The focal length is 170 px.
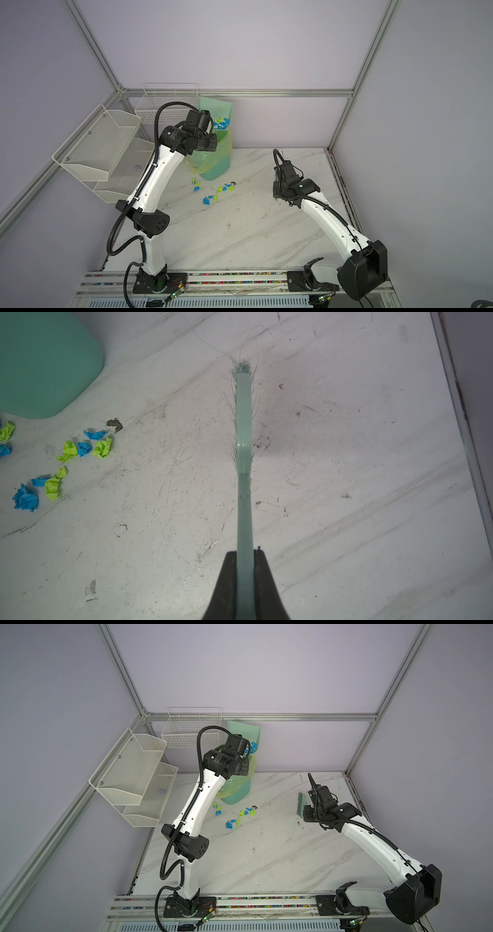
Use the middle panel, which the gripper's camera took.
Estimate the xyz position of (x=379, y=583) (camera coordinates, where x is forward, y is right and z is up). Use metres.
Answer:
(0.247, 0.194, -0.165)

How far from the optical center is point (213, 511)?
275 millimetres

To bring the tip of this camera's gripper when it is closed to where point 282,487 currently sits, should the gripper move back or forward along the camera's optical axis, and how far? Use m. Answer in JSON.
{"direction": "forward", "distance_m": 0.183}

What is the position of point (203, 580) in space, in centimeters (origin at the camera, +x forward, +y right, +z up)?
(25.9, -6.0, -16.8)

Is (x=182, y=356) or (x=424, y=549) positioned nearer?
(x=424, y=549)

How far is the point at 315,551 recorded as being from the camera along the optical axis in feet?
0.849

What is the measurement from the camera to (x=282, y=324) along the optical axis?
32.8 cm

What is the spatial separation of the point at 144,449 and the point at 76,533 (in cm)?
16.5

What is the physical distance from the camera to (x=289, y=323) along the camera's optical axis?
1.074 ft

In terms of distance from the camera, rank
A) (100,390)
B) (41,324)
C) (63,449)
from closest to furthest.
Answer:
(41,324) → (63,449) → (100,390)

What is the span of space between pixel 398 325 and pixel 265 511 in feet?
1.304

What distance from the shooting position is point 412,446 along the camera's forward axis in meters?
0.279

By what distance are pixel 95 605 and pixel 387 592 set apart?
0.427 metres

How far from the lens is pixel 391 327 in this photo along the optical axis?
0.316 metres

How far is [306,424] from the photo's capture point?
0.293 metres

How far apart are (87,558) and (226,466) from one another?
257mm

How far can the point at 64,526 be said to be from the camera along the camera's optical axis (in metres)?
0.283

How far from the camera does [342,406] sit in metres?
0.295

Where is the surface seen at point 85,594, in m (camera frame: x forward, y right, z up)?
(0.264, -0.240, -0.190)

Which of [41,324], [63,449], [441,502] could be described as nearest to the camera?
[41,324]

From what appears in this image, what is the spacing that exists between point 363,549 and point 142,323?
1.773 ft

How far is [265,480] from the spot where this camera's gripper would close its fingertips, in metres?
0.190

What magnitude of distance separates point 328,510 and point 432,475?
0.170 meters

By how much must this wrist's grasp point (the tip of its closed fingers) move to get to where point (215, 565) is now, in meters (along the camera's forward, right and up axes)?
(0.167, -0.041, -0.098)

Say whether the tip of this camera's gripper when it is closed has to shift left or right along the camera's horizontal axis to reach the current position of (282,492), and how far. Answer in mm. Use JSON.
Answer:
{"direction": "right", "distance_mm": 63}

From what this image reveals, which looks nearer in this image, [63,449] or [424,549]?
[424,549]

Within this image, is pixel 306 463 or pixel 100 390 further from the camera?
pixel 100 390
